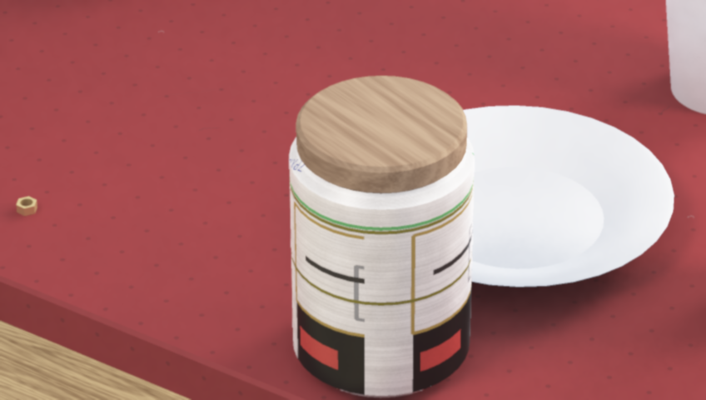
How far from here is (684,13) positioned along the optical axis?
1.59 meters

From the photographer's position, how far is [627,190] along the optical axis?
154.2 centimetres

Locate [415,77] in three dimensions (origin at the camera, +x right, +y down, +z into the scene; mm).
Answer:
(35, -69, 1652)

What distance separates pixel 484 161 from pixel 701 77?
0.432 feet

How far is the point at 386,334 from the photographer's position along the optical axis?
4.568 feet

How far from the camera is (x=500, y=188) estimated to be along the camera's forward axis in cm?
155.7

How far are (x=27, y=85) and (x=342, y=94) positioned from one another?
31.0 cm

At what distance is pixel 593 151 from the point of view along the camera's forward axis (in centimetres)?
156.9

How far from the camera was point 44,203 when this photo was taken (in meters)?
1.55

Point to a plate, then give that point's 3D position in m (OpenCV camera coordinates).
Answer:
(559,197), at (0.108, -0.002, 1.550)

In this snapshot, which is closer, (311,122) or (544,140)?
(311,122)

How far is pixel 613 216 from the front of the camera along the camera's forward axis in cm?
153.2

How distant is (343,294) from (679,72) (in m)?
0.32

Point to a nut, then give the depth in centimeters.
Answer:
(27, 206), 154.4 centimeters

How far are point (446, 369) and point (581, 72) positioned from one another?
0.957 ft

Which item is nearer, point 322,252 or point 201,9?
point 322,252

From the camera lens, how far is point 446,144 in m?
1.36

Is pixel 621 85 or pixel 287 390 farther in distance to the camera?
pixel 621 85

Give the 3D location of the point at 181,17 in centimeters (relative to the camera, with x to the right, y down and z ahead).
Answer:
(-9.9, -10.5, 170.5)
